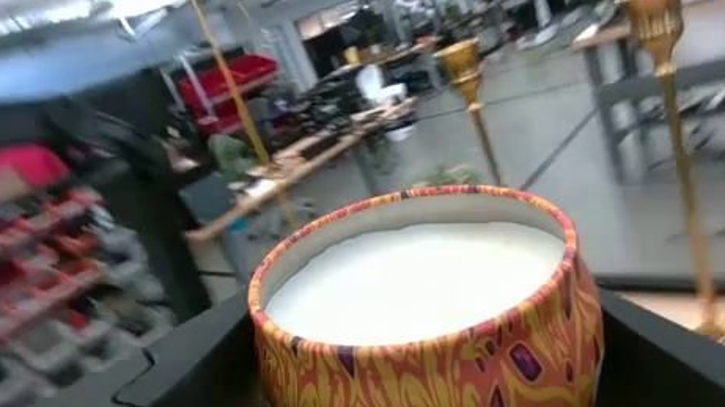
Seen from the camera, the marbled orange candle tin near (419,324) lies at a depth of 8.6 cm.
